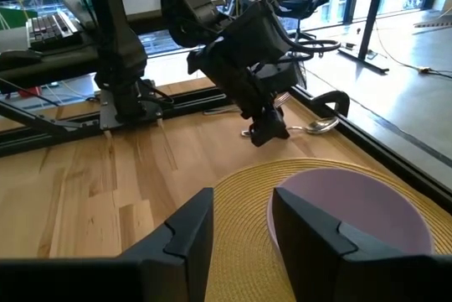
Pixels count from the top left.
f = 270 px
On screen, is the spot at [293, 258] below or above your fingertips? below
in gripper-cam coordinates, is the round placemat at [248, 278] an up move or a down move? down
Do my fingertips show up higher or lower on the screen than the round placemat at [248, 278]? higher
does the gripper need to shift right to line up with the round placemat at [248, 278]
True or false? true
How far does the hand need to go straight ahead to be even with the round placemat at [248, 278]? 13.0 centimeters
